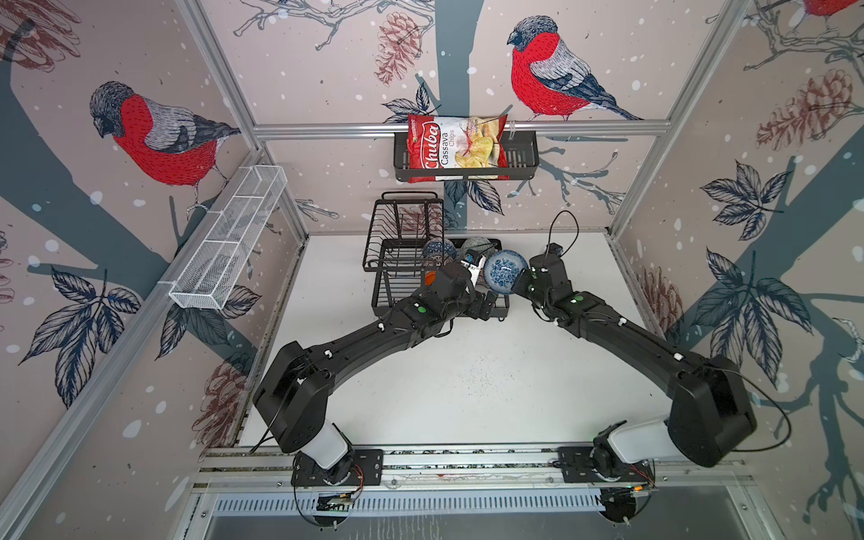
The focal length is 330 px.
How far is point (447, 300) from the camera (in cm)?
63.6
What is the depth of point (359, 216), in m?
1.247
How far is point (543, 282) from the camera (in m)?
0.653
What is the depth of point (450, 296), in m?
0.631
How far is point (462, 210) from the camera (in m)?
1.233
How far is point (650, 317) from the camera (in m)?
1.065
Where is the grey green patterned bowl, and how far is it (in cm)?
(477, 243), 112.9 cm
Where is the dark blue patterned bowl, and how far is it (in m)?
(439, 249), 1.140 m
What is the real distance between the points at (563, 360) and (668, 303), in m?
0.385
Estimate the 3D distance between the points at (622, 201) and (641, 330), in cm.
81.0
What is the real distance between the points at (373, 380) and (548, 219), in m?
0.857
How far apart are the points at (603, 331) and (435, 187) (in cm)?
76.8
